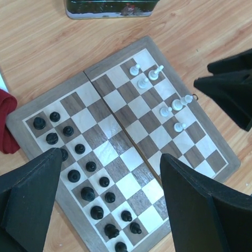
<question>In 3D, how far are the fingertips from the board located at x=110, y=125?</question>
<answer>21.4 centimetres</answer>
